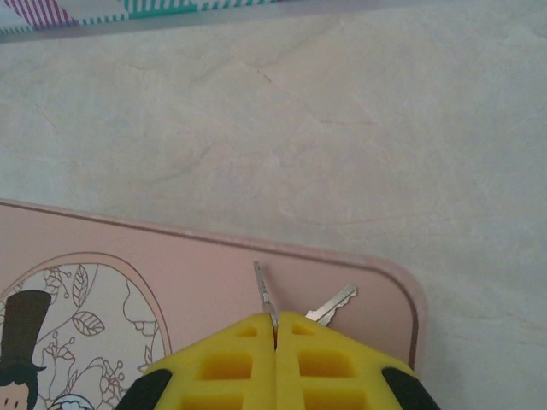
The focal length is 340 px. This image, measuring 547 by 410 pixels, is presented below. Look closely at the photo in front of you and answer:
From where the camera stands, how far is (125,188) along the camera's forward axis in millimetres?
265

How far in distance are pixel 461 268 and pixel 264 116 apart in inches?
6.10

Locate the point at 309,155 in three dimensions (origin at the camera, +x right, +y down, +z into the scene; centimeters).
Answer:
(2.6, -3.2, 21.6)

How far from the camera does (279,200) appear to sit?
0.700 ft

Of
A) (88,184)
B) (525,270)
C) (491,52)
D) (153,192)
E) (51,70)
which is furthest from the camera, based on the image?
(51,70)

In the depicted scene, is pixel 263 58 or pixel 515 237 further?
pixel 263 58

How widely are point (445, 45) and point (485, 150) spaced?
2.96 inches

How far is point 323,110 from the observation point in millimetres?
222

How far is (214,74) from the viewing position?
270 mm

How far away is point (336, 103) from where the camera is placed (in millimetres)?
221

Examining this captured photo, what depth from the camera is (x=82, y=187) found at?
0.933ft

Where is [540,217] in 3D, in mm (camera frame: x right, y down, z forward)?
(131, 5, 160)

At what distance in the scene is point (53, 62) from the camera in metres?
0.37

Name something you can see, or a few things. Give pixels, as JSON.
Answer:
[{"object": "key", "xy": [332, 304]}]

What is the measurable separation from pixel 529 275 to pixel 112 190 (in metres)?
0.28

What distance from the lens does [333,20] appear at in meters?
0.24

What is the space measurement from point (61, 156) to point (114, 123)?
0.06 meters

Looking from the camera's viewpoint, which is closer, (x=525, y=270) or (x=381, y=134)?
(x=525, y=270)
